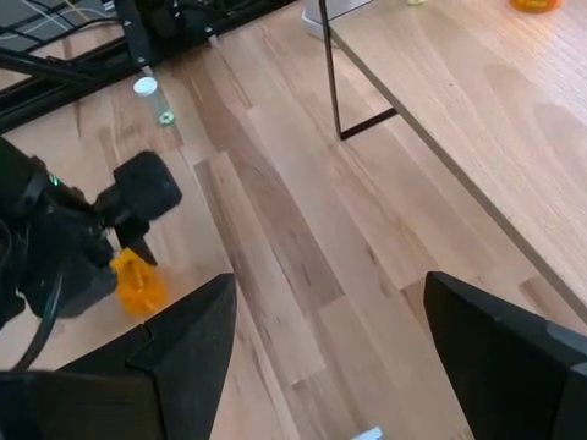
The camera is separated from the point at <269, 414> by 32.7 cm.
The distance between the camera and the point at <546, 114> comes out to 24.6 cm.
Of the point at <559, 317> and the point at <542, 36>, nearest the camera position is the point at <542, 36>.
The distance between the lens and the point at <133, 230> is 29.3 cm.
Straight-line distance, the point at <413, 330> to the point at <542, 36>: 24.7 cm.
When the point at <163, 221> and the point at <413, 330> are compared by camera distance, the farther is the point at <163, 221>.
